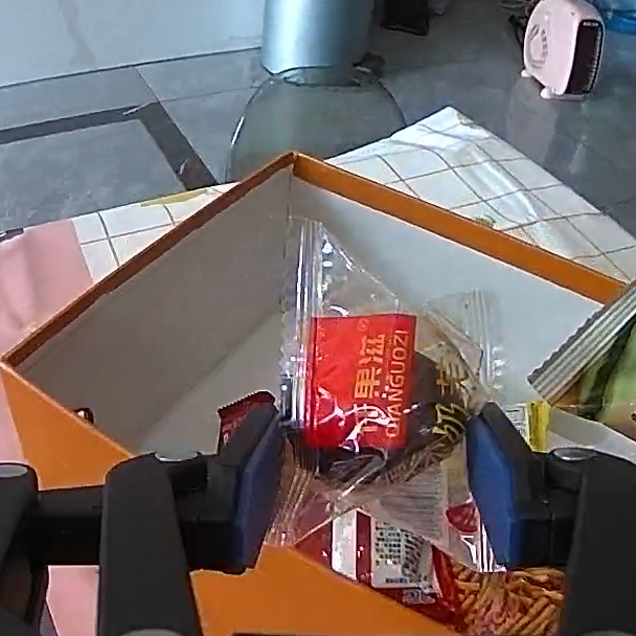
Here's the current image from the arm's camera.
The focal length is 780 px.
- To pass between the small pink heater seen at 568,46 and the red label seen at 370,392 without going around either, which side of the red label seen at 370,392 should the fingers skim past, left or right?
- Right
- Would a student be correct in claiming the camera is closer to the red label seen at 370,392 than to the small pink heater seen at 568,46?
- Yes
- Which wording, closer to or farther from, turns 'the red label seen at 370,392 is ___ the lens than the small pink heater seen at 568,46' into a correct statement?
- Closer to
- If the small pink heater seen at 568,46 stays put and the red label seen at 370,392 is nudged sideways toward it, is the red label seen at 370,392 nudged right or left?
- Right
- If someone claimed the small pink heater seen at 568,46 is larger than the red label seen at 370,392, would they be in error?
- No
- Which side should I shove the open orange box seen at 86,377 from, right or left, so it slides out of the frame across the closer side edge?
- Right
